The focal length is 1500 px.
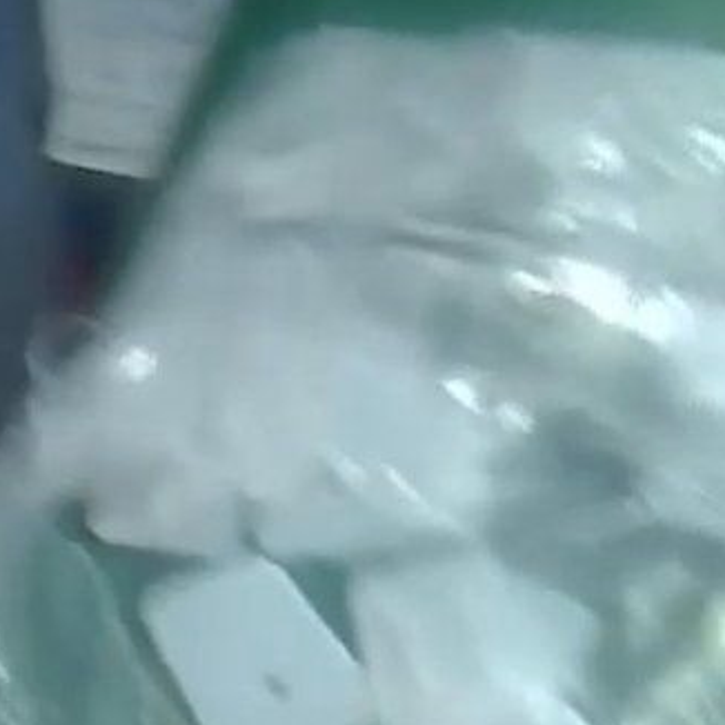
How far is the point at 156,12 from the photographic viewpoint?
1111 millimetres

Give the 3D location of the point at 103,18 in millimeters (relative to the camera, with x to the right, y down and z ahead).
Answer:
(-185, -244, 1084)

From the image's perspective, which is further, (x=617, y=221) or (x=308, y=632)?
(x=617, y=221)

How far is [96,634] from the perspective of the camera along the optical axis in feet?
1.220

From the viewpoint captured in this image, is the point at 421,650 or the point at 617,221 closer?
the point at 421,650

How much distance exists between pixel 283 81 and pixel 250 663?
241 millimetres

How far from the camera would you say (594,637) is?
1.308ft

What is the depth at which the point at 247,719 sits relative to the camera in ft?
1.253

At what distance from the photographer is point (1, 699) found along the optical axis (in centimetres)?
35.9

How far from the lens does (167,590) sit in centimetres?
41.2

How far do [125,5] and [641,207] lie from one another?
0.728 metres

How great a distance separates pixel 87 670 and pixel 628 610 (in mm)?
144

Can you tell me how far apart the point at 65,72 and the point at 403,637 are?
724 millimetres

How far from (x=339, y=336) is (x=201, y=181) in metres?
0.098

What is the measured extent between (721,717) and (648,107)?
0.185 m

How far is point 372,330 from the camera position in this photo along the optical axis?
46.0 centimetres

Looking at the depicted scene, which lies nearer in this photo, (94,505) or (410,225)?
(94,505)

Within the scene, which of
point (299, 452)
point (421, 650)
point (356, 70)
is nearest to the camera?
point (421, 650)

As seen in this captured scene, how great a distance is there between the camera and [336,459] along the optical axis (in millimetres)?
439

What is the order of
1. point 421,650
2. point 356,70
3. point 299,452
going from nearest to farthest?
point 421,650
point 299,452
point 356,70

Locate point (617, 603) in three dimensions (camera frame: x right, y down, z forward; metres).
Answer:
(0.068, 0.065, 0.403)

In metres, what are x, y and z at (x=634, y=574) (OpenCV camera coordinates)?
(0.074, 0.058, 0.406)

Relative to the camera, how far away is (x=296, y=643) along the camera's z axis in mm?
396
